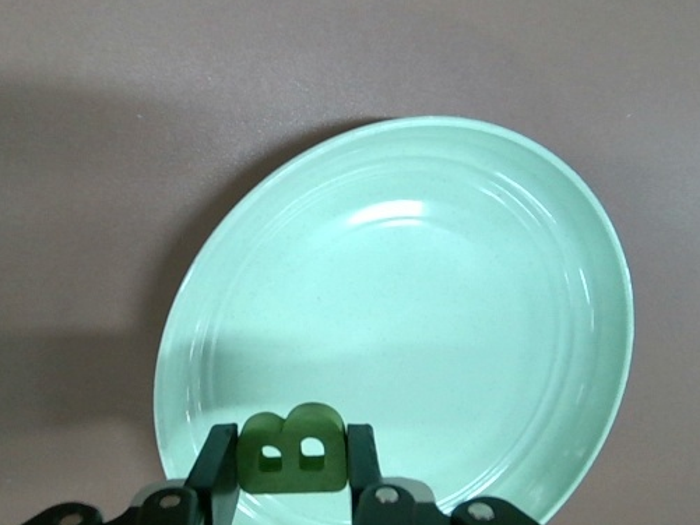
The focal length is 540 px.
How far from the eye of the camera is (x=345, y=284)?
0.209m

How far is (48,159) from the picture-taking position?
0.559 feet

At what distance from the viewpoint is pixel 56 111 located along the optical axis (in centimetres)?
16.8

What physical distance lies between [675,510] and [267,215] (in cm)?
28.8

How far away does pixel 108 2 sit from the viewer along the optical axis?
6.55 inches

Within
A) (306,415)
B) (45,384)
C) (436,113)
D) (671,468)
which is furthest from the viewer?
(671,468)

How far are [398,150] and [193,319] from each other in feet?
0.301

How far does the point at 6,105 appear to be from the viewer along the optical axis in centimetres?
16.3

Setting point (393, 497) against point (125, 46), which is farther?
point (125, 46)

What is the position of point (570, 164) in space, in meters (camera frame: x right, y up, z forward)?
(0.095, 0.043, 0.237)

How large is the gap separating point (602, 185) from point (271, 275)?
15.5 cm

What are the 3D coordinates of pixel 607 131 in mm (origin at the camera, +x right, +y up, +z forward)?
(112, 57, 240)

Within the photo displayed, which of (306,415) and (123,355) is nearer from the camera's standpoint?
(306,415)

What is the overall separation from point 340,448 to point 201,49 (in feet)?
0.444

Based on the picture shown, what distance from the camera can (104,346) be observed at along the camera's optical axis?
18.8 centimetres

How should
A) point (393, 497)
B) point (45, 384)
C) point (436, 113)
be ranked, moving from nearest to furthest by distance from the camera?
point (393, 497), point (45, 384), point (436, 113)

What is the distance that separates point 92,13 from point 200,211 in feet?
0.234

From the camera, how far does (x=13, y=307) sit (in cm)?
17.6

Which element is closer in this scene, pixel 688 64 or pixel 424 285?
pixel 424 285

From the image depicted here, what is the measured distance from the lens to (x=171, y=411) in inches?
7.20

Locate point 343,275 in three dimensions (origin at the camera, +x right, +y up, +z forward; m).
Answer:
(-0.003, -0.005, 0.208)

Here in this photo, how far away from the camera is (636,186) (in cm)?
25.1

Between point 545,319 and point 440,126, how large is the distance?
10.5 centimetres
